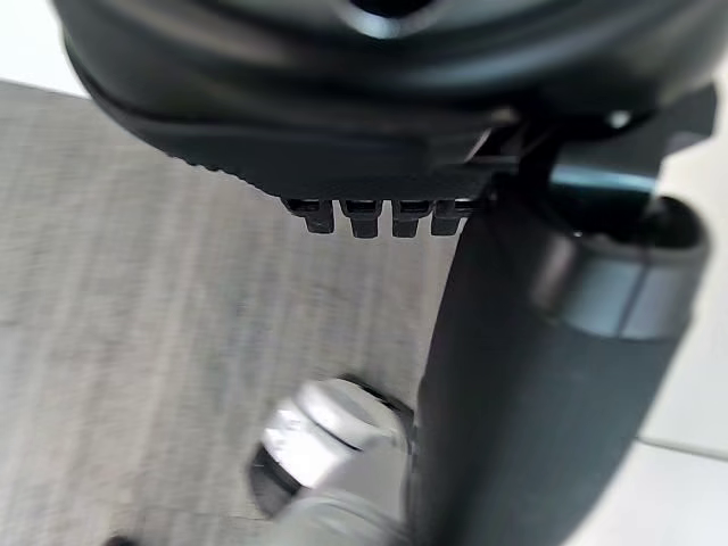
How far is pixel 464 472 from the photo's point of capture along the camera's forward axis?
0.06 m

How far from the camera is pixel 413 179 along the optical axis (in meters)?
0.07

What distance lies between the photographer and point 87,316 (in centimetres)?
51.5

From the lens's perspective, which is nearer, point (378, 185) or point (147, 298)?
point (378, 185)

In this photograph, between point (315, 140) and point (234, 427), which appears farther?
point (234, 427)

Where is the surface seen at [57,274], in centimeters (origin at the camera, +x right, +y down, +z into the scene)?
(-49.5, -2.1, 51.7)

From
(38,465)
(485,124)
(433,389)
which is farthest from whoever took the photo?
(38,465)

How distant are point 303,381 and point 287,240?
24.8cm

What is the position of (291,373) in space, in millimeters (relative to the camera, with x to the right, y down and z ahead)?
(-146, 142, 564)

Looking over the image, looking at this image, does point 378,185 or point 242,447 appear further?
point 242,447

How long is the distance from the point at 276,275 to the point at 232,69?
1.870 ft

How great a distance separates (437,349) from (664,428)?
0.40 metres

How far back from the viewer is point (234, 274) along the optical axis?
0.58m

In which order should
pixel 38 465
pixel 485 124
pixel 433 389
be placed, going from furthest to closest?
pixel 38 465, pixel 433 389, pixel 485 124

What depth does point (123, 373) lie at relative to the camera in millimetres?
512

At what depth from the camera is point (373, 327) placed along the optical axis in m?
0.61

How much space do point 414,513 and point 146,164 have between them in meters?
0.69

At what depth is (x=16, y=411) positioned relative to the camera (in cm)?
47.0

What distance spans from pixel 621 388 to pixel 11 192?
79.0cm

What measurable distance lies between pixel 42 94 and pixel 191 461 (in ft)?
2.14

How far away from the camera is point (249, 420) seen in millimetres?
537

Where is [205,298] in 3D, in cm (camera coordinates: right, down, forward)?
(-28.7, 1.6, 55.8)

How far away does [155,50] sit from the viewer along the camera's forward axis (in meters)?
0.04
